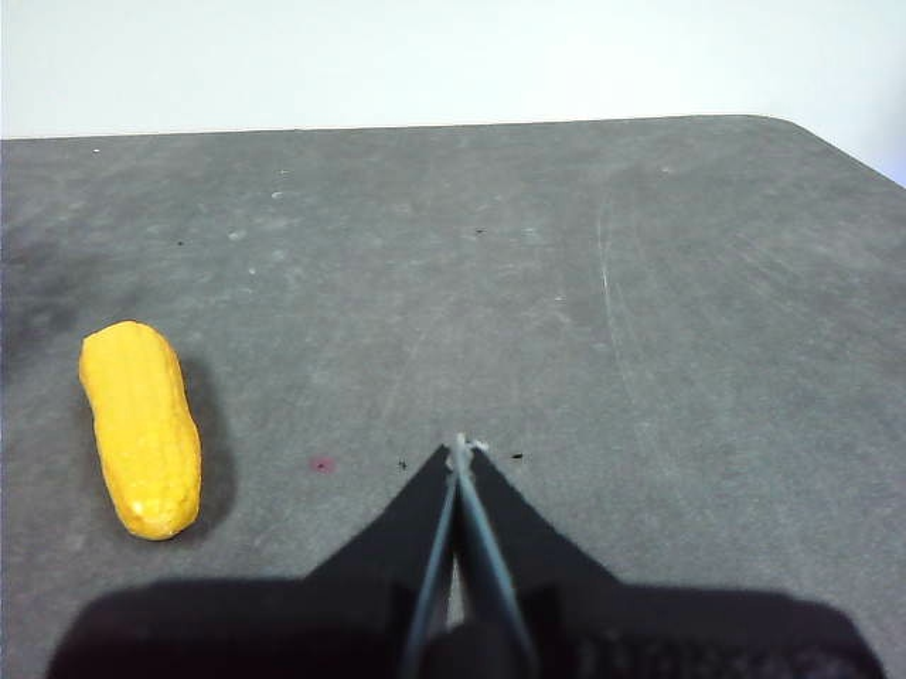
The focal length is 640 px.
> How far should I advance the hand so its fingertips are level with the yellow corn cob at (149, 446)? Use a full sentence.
Looking down the gripper's axis, the fingertips are behind the yellow corn cob at (149, 446) by 11.0 centimetres.
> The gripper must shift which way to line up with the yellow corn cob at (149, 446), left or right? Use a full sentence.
The yellow corn cob at (149, 446) is positioned to the gripper's left.
